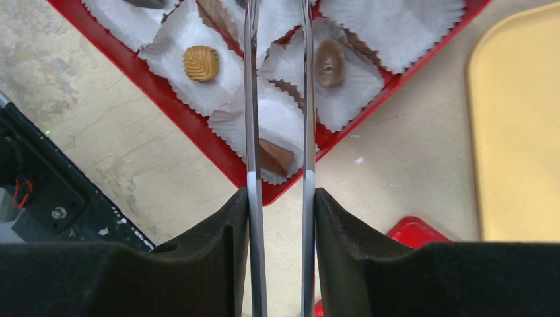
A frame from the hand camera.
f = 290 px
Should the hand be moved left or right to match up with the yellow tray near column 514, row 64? Right, I think.
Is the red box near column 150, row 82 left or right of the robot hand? Easy: left.
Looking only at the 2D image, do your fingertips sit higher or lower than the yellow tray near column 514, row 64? In the 2D image, the fingertips appear lower than the yellow tray near column 514, row 64.
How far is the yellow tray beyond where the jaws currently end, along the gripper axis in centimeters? 10.7 cm.
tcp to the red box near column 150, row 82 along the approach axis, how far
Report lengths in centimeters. Estimated 10.6 cm.
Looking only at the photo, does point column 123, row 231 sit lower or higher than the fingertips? In the photo, point column 123, row 231 appears lower than the fingertips.
